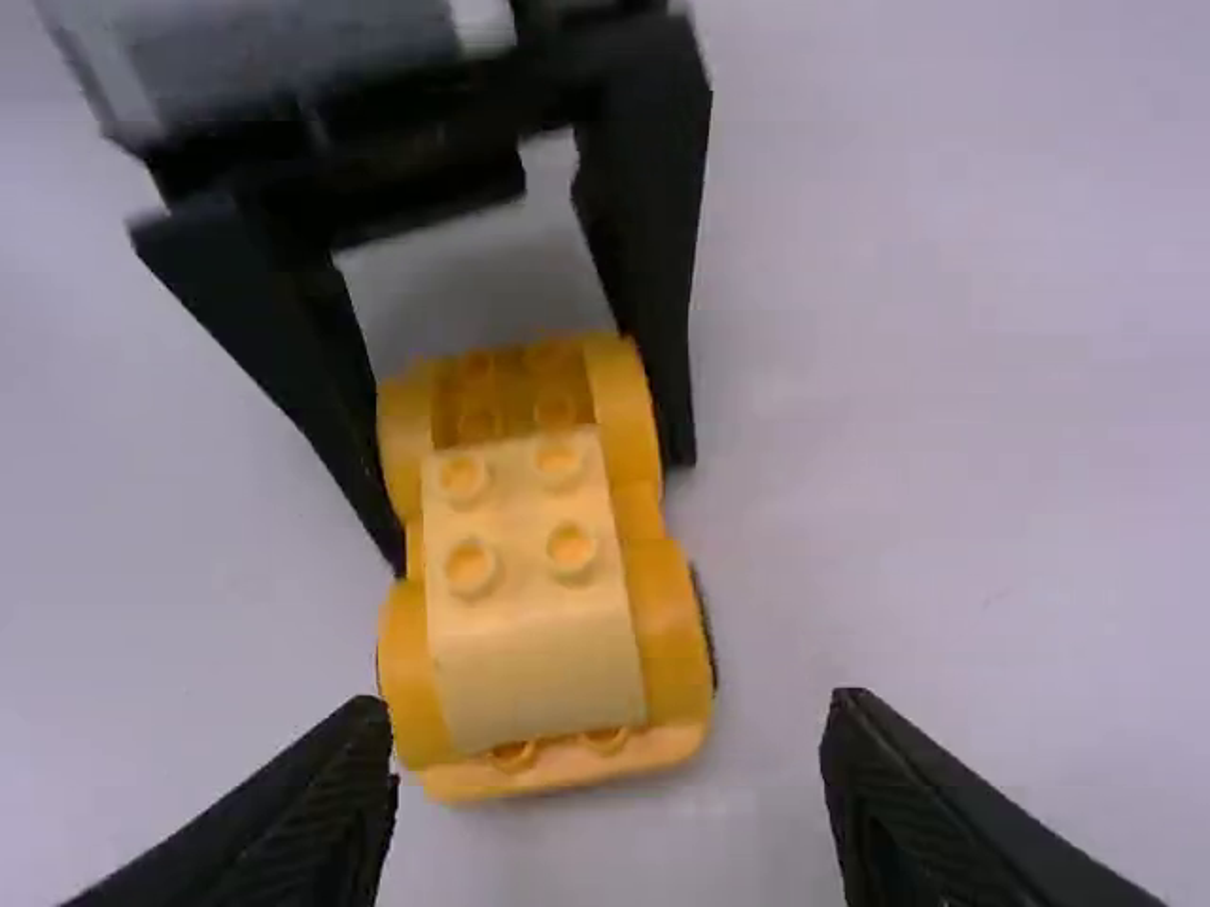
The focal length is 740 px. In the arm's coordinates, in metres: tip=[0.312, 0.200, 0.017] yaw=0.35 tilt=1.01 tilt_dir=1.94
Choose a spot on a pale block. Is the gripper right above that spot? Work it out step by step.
Pale block: pixel (534, 654)
Spot straight below the gripper: (621, 786)
Error right in the image ≈ -0.013 m
Error up in the image ≈ 0.016 m
Image right, in the arm's axes = (cos(yaw), sin(yaw)) = (cos(0.35), sin(0.35)) = (0.939, 0.343)
Image up, in the arm's axes = (-sin(yaw), cos(yaw)) = (-0.343, 0.939)
Move = error right × image right + error up × image up = -0.013 × (0.939, 0.343) + 0.016 × (-0.343, 0.939) = (-0.018, 0.011) m
Target = tip + move = (0.312, 0.200) + (-0.018, 0.011) = (0.294, 0.211) m
Length of the move = √((-0.018)² + 0.011²) = 0.021 m
Lined up (within 0.02 m)? 0.021 ≥ 0.02, so no
